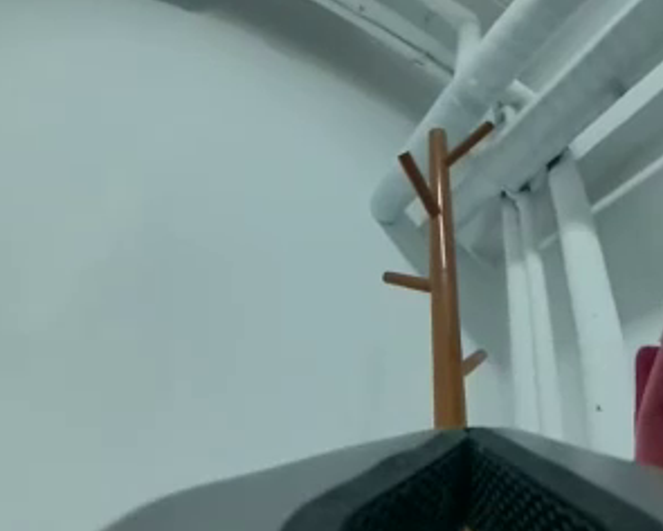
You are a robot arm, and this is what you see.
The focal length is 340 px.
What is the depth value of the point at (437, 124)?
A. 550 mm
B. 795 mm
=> B. 795 mm
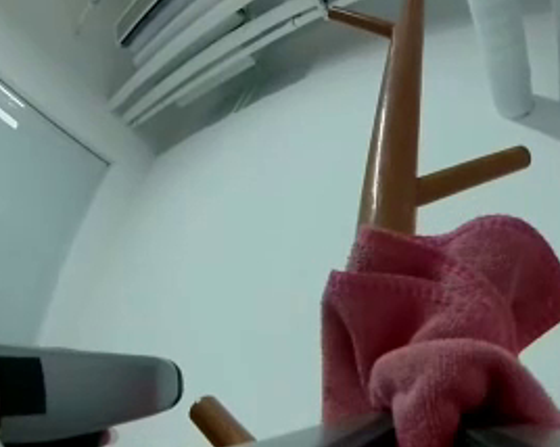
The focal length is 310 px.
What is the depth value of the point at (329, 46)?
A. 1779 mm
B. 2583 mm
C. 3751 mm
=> A. 1779 mm
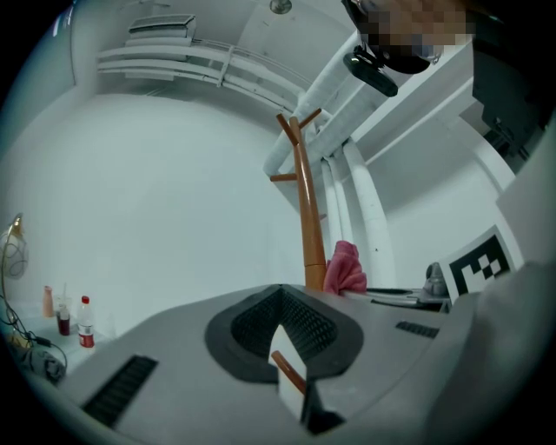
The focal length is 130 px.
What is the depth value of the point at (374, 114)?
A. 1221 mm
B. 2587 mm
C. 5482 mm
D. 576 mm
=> D. 576 mm
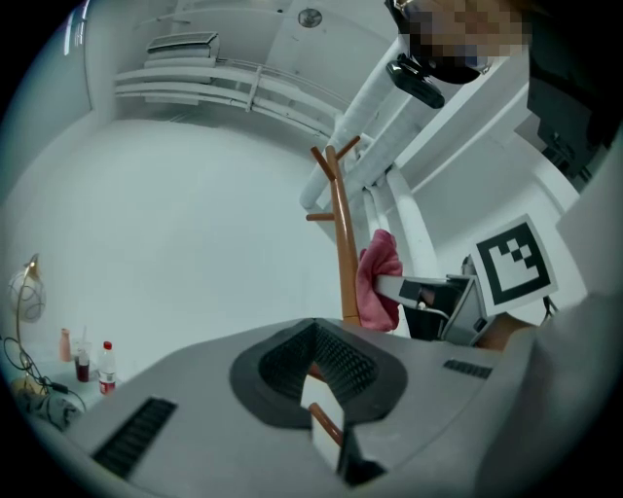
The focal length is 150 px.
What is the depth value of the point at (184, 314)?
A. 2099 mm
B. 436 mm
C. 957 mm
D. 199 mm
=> B. 436 mm
